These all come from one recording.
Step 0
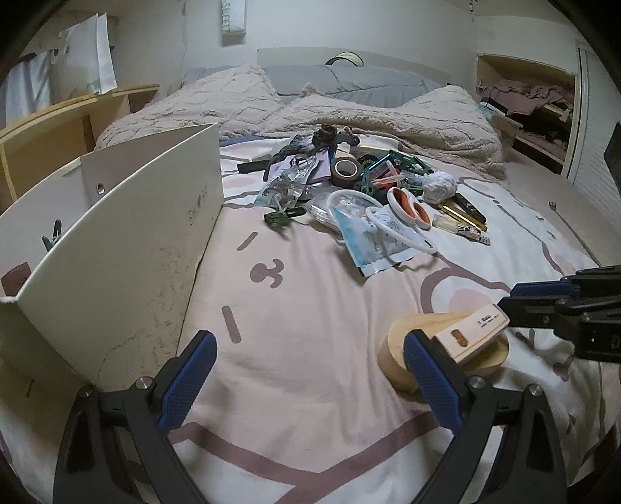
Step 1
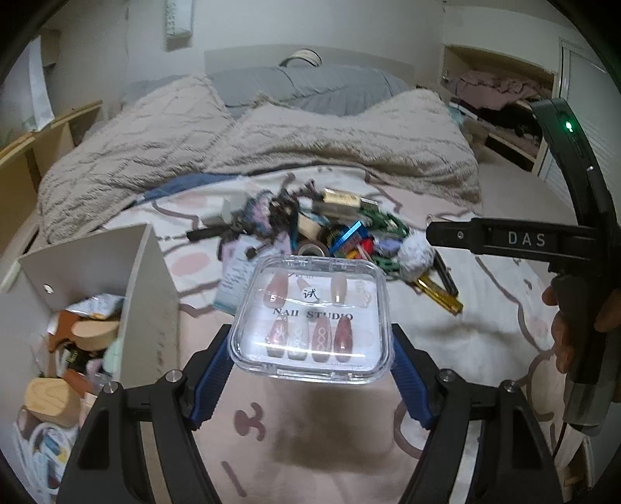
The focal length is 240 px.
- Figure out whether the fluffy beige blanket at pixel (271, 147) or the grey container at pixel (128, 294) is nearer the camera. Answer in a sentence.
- The grey container is in front.
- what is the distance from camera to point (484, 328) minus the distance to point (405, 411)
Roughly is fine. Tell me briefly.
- 2 in more distance.
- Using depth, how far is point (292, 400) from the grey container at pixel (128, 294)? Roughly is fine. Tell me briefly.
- About 6 in apart.
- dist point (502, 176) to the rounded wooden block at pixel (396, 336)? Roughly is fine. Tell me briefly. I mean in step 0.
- About 23 in apart.
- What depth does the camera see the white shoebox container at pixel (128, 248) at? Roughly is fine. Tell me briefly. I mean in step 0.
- Around 4 in.
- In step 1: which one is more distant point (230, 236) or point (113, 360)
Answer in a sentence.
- Point (230, 236) is farther.
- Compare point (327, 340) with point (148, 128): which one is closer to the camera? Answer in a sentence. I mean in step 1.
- Pretty sure it's point (327, 340).
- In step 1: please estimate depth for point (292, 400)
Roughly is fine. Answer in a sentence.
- Point (292, 400) sits about 7 in away.
